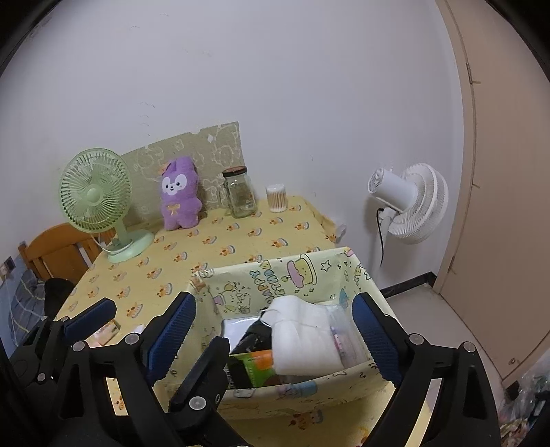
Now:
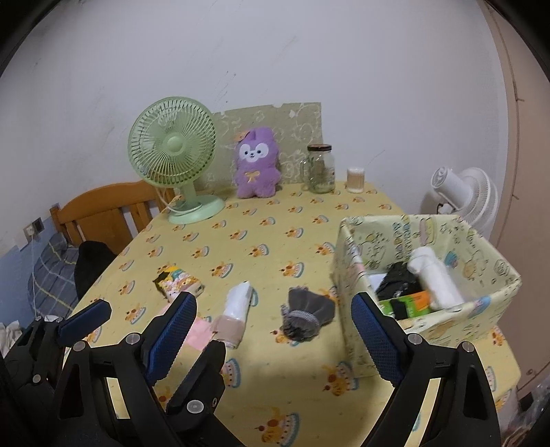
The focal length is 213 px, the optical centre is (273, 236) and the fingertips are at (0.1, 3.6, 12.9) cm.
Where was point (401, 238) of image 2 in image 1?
[265, 284]
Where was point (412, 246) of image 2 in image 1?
[284, 290]
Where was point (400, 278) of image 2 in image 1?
[258, 330]
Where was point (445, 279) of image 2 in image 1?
[299, 336]
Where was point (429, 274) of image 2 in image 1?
[275, 333]
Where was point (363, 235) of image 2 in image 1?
[219, 286]
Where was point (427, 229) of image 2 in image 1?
[300, 271]
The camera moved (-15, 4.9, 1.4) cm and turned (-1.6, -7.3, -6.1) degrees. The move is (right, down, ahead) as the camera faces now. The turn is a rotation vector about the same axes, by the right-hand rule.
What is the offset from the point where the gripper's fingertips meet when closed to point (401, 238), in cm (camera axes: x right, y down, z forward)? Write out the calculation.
In image 1: (265, 284)
Lens distortion: too large to triangulate
Estimated depth ≈ 24.2 cm
Right of the camera ≈ 16.8 cm
Down from the camera ≈ 0.3 cm
From the fingertips = (right, down, depth) - fingertips = (16.8, 0.3, 24.2) - (0.1, 3.6, 12.9) = (16.7, -3.3, 11.3) cm
Would the fingertips close on that exact spot? no
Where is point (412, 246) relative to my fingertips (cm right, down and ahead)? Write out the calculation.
In image 1: (284, 290)
Lens distortion: too large to triangulate
Estimated depth ≈ 24.6 cm
Right of the camera ≈ 19.1 cm
Down from the camera ≈ 1.4 cm
From the fingertips = (right, down, depth) - fingertips = (19.1, 1.4, 24.6) - (0.1, 3.6, 12.9) = (19.0, -2.2, 11.7) cm
Would the fingertips close on that exact spot? no
